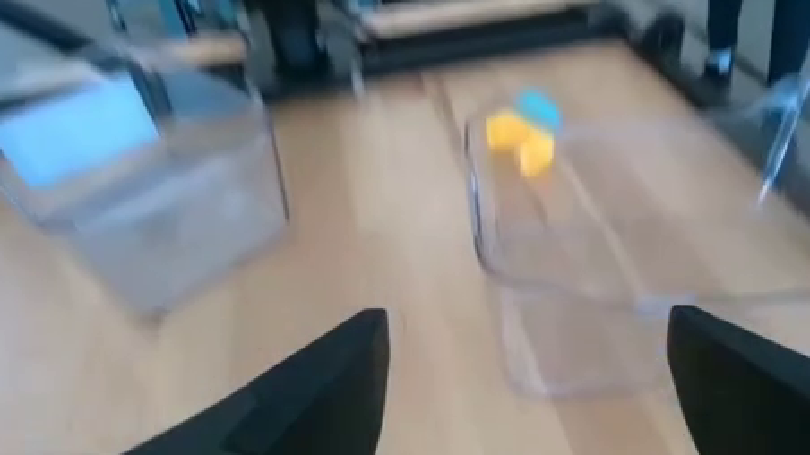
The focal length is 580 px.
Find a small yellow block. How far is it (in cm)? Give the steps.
Position in the image: (538, 149)
Endpoints: (535, 131), (535, 176)
Span in pixels = 176 - 131 = 45 px
Real span ~ 4.0 cm
Depth = focal length * real span / span in pixels = 580 * 4.0 / 45 = 51.6 cm
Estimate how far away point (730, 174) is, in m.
0.482
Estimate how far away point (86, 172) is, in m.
0.514
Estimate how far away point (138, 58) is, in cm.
51.6
